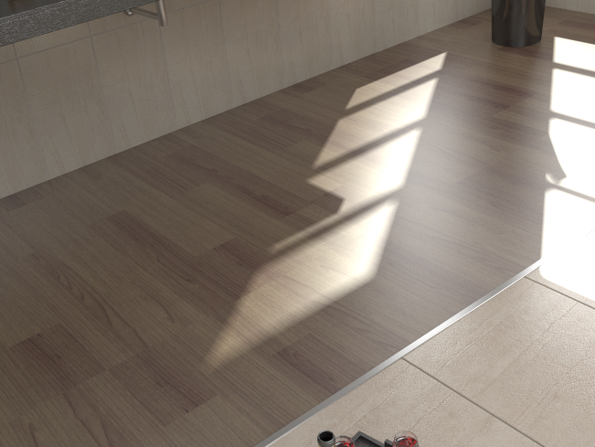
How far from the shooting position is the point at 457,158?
3.02 m

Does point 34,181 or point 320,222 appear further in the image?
point 34,181

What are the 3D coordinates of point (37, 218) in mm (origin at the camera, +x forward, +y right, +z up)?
(2883, -941, 16)

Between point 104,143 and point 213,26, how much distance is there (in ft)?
2.24

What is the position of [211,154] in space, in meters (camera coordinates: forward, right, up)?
(3.23, -0.34, 0.27)

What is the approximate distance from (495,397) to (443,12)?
9.37 ft

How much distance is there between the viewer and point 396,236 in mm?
2586

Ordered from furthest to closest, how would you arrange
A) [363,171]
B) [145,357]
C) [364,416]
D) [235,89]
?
[235,89], [363,171], [145,357], [364,416]

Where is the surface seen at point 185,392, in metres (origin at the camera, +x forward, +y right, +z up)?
(2.03, -0.28, -0.42)

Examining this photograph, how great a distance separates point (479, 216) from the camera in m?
2.65

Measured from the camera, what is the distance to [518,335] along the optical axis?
6.97ft

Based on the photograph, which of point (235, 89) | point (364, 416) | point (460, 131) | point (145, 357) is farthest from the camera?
point (235, 89)

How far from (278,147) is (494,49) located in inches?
54.6

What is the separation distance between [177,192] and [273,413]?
1237mm

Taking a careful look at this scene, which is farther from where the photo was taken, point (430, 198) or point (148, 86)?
point (148, 86)

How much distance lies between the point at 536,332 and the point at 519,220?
564 mm

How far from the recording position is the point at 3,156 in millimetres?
2993

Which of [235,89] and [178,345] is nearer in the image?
[178,345]

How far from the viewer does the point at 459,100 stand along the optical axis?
349cm

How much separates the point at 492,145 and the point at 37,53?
5.68 feet

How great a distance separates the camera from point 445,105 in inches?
136

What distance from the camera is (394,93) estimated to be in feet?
11.9

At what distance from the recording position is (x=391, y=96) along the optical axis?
3587mm
